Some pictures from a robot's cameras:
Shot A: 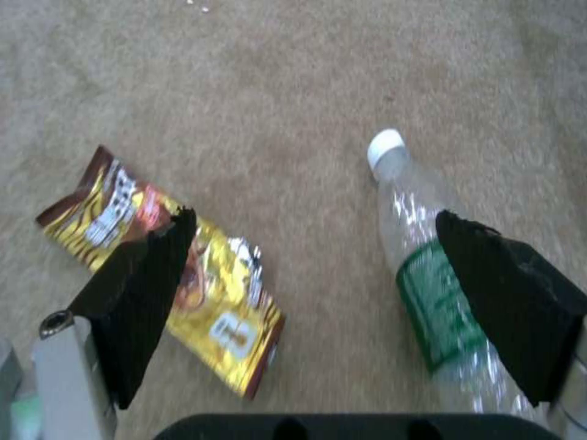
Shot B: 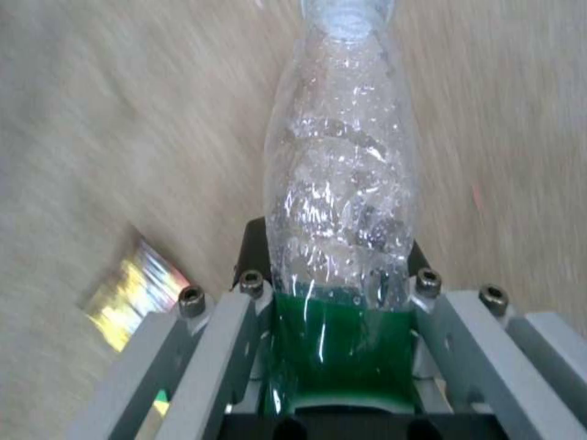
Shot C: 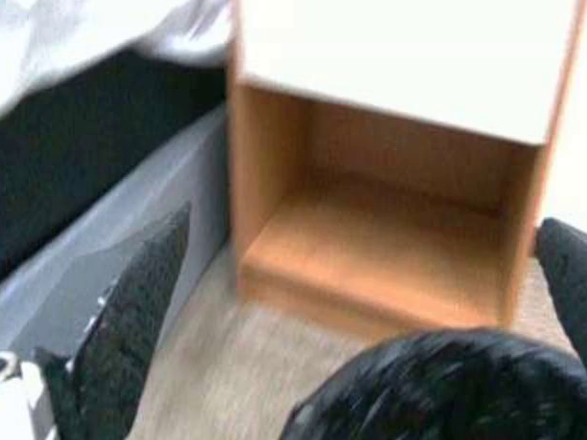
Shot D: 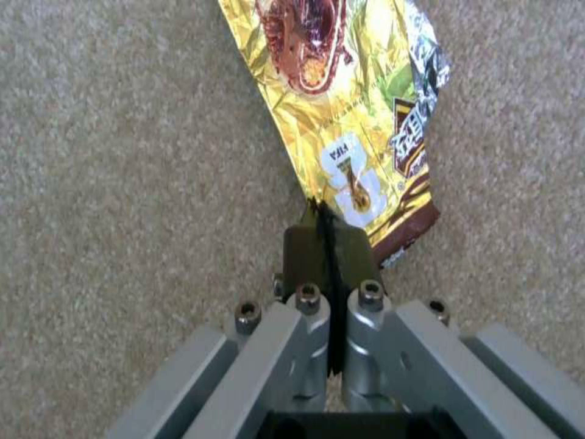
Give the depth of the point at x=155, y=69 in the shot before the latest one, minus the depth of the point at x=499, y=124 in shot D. 0.456m
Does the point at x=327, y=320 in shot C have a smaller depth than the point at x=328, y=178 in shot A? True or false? False
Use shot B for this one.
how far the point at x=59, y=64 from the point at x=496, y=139 0.446m
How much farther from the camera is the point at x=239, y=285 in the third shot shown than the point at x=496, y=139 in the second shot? 0.454m
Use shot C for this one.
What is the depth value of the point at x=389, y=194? 0.821m
